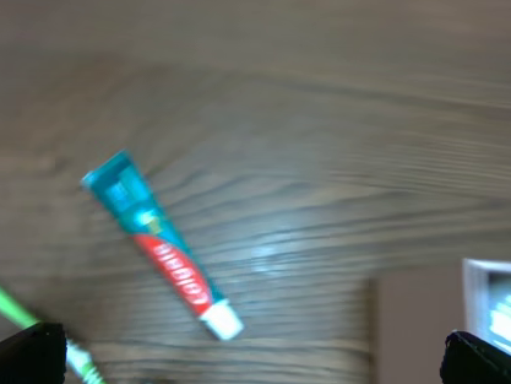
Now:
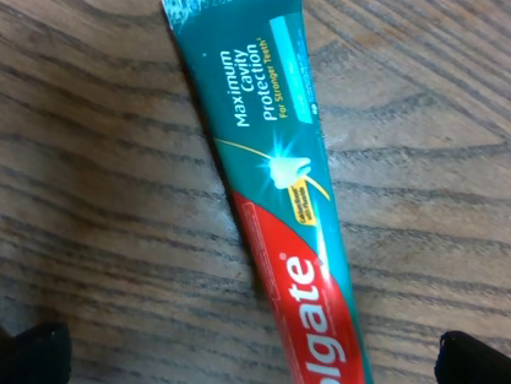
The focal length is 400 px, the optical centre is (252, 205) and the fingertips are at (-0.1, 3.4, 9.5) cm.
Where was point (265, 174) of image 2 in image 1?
[137, 223]
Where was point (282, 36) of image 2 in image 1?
[129, 174]
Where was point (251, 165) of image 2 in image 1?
[132, 221]
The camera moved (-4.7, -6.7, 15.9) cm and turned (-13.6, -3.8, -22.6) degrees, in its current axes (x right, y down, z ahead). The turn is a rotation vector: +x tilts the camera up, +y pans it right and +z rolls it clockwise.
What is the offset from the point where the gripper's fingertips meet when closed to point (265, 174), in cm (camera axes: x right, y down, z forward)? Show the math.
Match in image 1: (137, 223)
Lens distortion: small
With the camera's turn undone = (137, 223) rotated by (13.6, 3.8, 22.6) degrees = (182, 88)
Shift in y = 88 - 174 = -86 px
Pixels from centre = 88 - 205 = -117 px
Depth = (focal length × move down - pixels from centre × move ahead) / shift = (400 × (-6.7) - (-117) × 15.9) / (-86) = (-2680 - (-1860.3)) / (-86) = -819.7 / (-86) = 9.5 cm
Right of the camera = (x - centre x) × depth / focal length = (265 - 252) × 9.5 / 400 = 0.3 cm
Down from the camera = (y - centre y) × depth / focal length = (174 - 205) × 9.5 / 400 = -0.7 cm
Offset = (right, down, depth) - fingertips = (0.3, -0.7, 9.5) - (-0.1, 3.4, 9.5) = (0.4, -4.1, 0.0) cm
Between the fingers? no
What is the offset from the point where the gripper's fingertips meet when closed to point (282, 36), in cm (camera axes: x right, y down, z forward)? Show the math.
Match in image 1: (129, 174)
Lens distortion: small
With the camera's turn undone = (129, 174) rotated by (13.6, 3.8, 22.6) degrees = (192, 36)
Shift in x = 192 - 282 = -90 px
Pixels from centre = 192 - 252 = -60 px
Depth = (focal length × move right - pixels from centre × move ahead) / shift = (400 × (-4.7) - (-60) × 15.9) / (-90) = (-1880 - (-954)) / (-90) = -926 / (-90) = 10.3 cm
Right of the camera = (x - centre x) × depth / focal length = (282 - 252) × 10.3 / 400 = 0.8 cm
Down from the camera = (y - centre y) × depth / focal length = (36 - 205) × 10.3 / 400 = -4.4 cm
Offset = (right, down, depth) - fingertips = (0.8, -4.4, 10.3) - (-0.1, 3.4, 9.5) = (0.9, -7.8, 0.8) cm
Between the fingers? no
